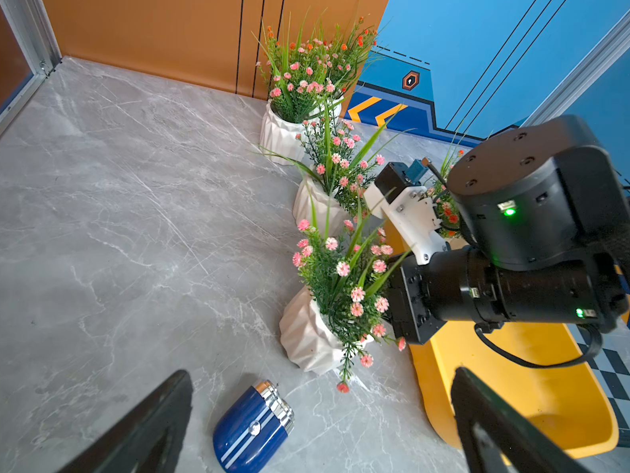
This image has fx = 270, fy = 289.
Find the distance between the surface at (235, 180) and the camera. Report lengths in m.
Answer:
It's roughly 0.449 metres from the lens.
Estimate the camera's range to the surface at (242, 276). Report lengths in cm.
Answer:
Depth: 36.0 centimetres.
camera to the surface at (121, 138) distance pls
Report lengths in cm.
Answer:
Somewhere near 42.8 centimetres.
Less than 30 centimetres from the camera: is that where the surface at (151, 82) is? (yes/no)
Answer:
no
